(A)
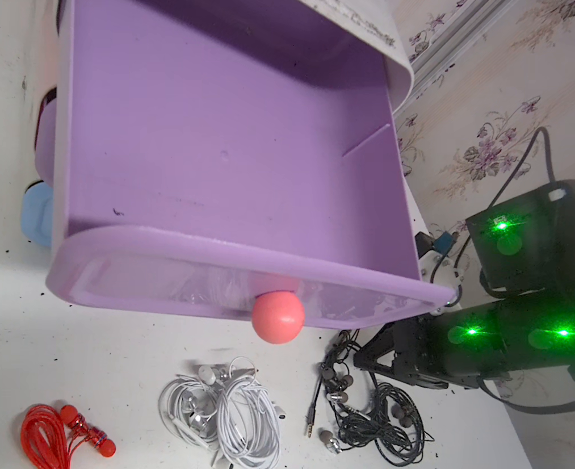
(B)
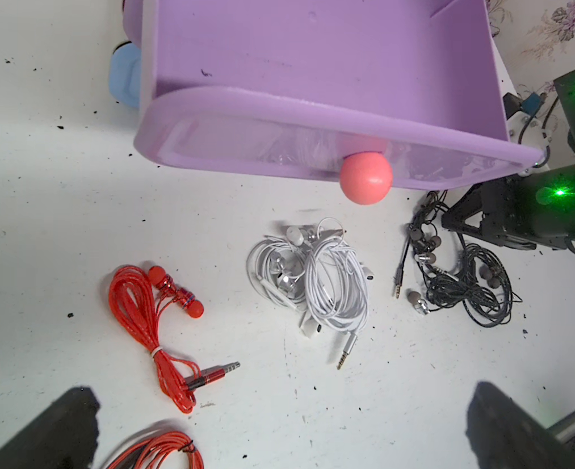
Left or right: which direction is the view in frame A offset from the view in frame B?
Right
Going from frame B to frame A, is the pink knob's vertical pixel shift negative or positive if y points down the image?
Positive
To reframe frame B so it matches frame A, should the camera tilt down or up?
Up
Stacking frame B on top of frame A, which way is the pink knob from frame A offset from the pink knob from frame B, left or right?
Left
